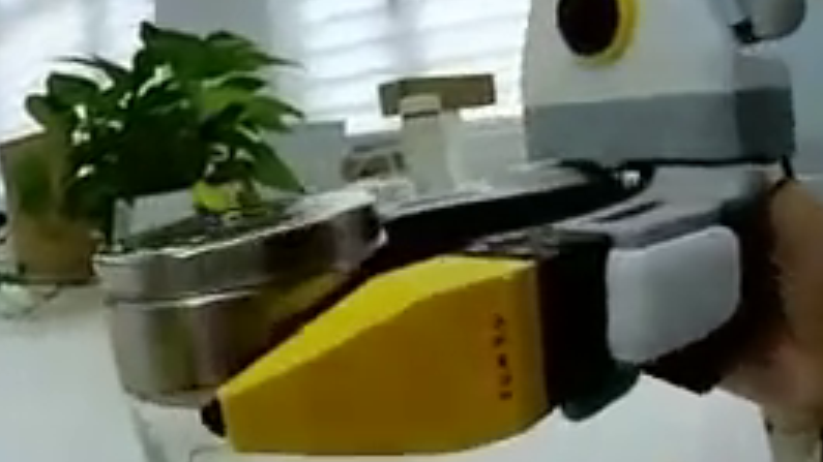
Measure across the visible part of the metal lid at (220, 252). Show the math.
True span ≈ 4.7 cm
Opposite edges: (101, 274), (376, 224)
Span in pixels = √((376 − 101)² + (274 − 224)²) = 280 px
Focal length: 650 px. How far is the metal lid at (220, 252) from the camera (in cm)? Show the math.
Depth = focal length × true span / span in pixels = 650 × 4.7 / 280 = 10.9 cm
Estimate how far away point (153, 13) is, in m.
3.000
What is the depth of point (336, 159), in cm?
143.7
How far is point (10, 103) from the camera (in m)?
3.782
